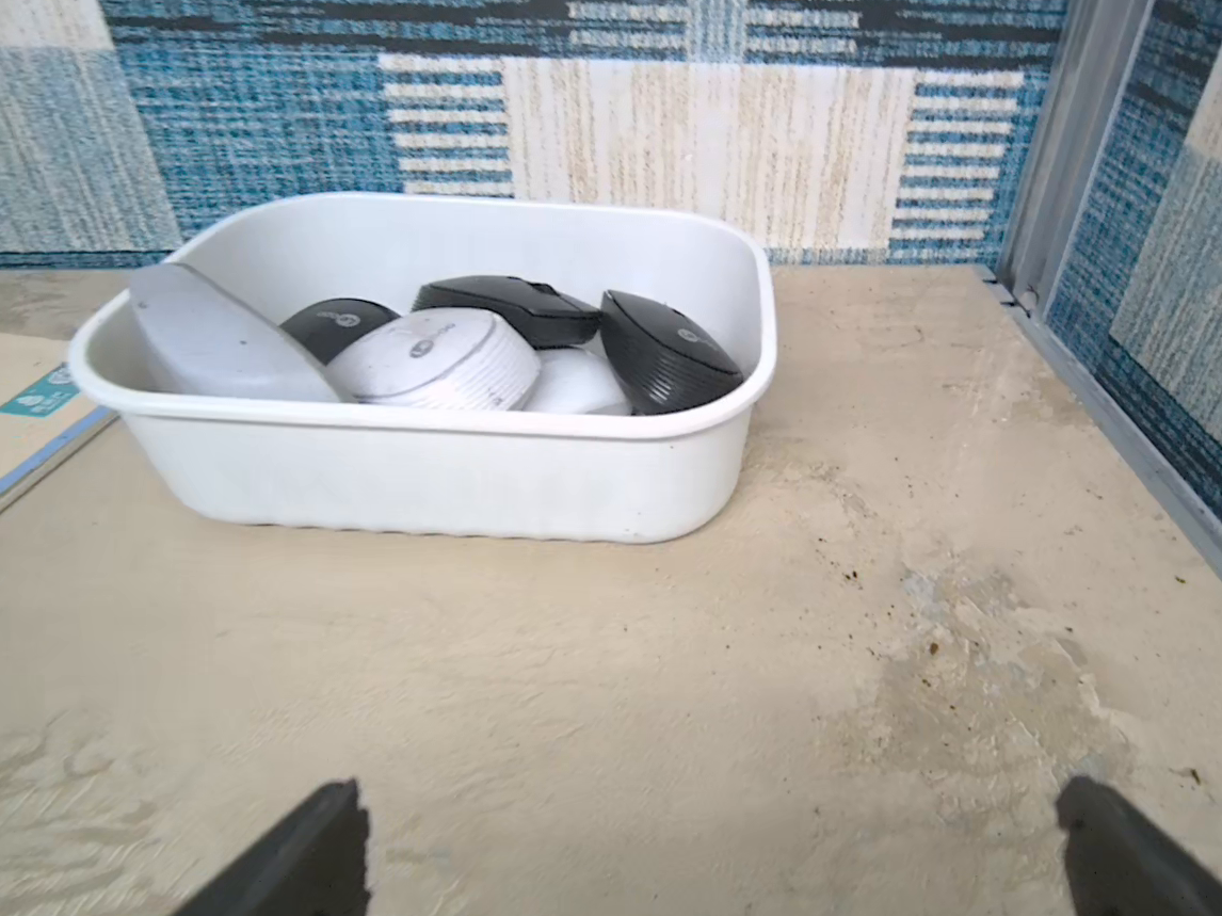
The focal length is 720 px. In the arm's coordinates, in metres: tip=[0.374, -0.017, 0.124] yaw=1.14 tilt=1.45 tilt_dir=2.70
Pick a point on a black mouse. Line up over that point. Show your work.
Black mouse: at (670, 355)
Going straight down, the gripper lands: below the picture
Gap right in the picture: about -0.019 m
Gap up in the picture: about 0.210 m
Picture right, in the arm's axes = (cos(yaw), sin(yaw)) = (cos(1.14), sin(1.14)) = (0.418, 0.909)
Picture up, in the arm's axes = (-sin(yaw), cos(yaw)) = (-0.909, 0.418)
Move = gap right * picture right + gap up * picture up = -0.019 * (0.418, 0.909) + 0.210 * (-0.909, 0.418) = (-0.199, 0.071) m
Goal = tip + move = (0.374, -0.017) + (-0.199, 0.071) = (0.175, 0.054) m
Length of the move = sqrt((-0.199)^2 + 0.071^2) = 0.211 m
Lined up before moving (within 0.02 m)? 0.211 >= 0.02, so no
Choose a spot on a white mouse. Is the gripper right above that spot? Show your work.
White mouse: at (434, 363)
Going straight down, the gripper lands: below the picture
Gap right in the picture: about -0.102 m
Gap up in the picture: about 0.177 m
Picture right, in the arm's axes = (cos(yaw), sin(yaw)) = (cos(1.14), sin(1.14)) = (0.418, 0.909)
Picture up, in the arm's axes = (-sin(yaw), cos(yaw)) = (-0.909, 0.418)
Move = gap right * picture right + gap up * picture up = -0.102 * (0.418, 0.909) + 0.177 * (-0.909, 0.418) = (-0.204, -0.019) m
Goal = tip + move = (0.374, -0.017) + (-0.204, -0.019) = (0.170, -0.036) m
Length of the move = sqrt((-0.204)^2 + (-0.019)^2) = 0.205 m
Lined up (within 0.02 m)? 0.205 >= 0.02, so no
